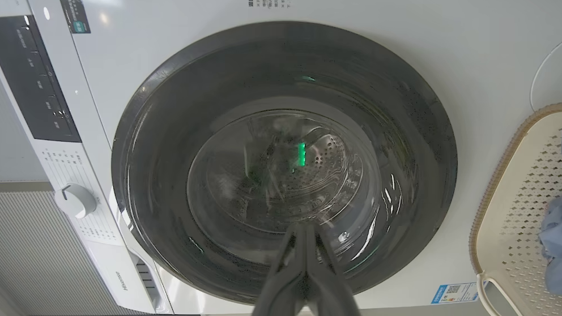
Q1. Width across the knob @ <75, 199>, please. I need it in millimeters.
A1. Maybe 54 mm.

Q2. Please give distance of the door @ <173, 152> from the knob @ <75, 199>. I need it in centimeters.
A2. roughly 18.7 cm

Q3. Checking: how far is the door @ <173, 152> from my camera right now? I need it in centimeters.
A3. It's 36.3 cm away.

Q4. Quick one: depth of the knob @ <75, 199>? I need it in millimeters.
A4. 408 mm.

